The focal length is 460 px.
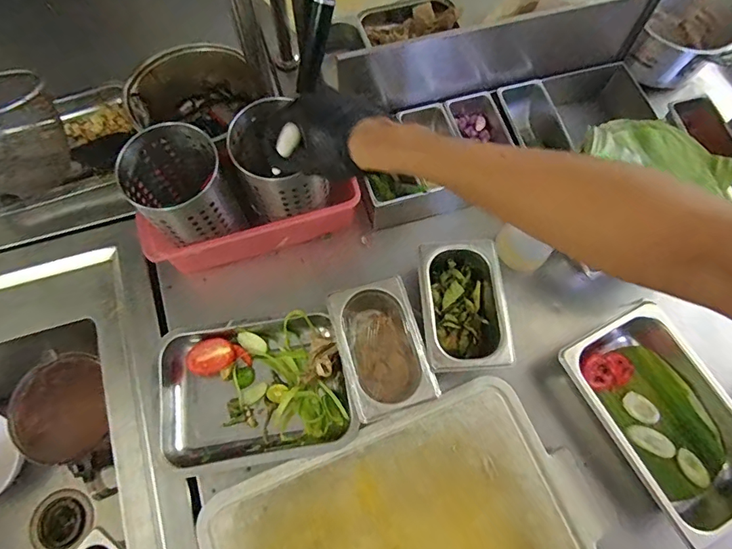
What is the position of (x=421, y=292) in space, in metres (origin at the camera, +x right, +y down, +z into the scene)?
(0.075, 0.024, 0.626)

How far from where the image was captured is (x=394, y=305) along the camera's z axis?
616mm

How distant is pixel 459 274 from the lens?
657mm

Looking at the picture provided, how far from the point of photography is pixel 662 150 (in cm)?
65.9

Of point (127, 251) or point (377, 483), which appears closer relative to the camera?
point (377, 483)

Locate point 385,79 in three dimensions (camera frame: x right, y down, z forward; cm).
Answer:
(3.0, -30.3, 71.9)

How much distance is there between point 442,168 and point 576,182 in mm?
102

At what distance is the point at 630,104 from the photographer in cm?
77.6

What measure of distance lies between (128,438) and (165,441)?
0.066 meters

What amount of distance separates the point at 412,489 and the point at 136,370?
1.311ft

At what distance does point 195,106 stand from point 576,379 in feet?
2.305

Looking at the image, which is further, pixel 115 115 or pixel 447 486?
pixel 115 115

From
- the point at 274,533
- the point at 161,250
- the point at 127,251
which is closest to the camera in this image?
the point at 274,533

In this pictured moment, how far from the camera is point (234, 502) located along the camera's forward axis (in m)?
0.550

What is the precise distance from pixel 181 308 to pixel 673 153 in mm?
740

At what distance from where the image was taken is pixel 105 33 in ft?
2.990

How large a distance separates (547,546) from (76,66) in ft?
3.704

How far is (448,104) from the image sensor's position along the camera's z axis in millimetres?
702

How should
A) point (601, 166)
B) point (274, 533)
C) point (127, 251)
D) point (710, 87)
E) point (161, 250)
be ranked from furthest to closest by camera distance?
point (710, 87)
point (127, 251)
point (161, 250)
point (274, 533)
point (601, 166)

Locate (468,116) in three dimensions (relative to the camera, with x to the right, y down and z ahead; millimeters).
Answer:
(160, -246, 720)

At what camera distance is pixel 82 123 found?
74.9 cm

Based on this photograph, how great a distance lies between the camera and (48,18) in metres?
0.861

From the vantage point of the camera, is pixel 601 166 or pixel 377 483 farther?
pixel 377 483
